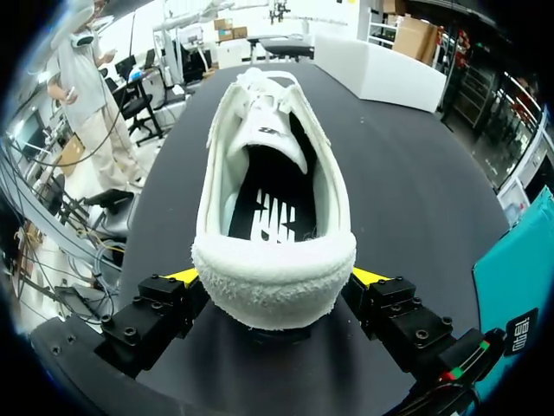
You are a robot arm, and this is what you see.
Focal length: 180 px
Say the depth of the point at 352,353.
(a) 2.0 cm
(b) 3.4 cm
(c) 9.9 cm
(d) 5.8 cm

(c)

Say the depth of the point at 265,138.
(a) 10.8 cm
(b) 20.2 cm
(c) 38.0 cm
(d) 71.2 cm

(a)

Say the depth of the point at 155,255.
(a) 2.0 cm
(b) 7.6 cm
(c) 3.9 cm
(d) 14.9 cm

(d)

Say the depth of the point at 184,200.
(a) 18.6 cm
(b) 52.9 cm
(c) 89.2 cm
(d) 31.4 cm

(a)

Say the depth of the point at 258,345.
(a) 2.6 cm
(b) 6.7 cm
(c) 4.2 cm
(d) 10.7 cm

(d)

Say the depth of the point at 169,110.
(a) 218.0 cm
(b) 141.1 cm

(b)

